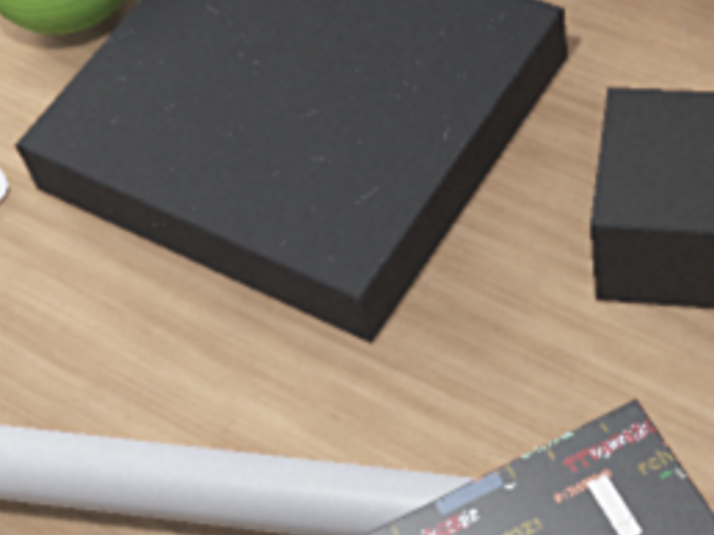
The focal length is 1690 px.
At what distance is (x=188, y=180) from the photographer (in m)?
0.630

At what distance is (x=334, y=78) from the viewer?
64.7cm

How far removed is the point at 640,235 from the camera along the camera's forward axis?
570 millimetres

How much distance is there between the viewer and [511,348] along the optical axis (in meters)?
0.604

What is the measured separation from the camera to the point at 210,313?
63.2 centimetres

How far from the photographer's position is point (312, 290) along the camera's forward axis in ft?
1.984

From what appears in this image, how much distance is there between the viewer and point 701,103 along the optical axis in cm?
59.2
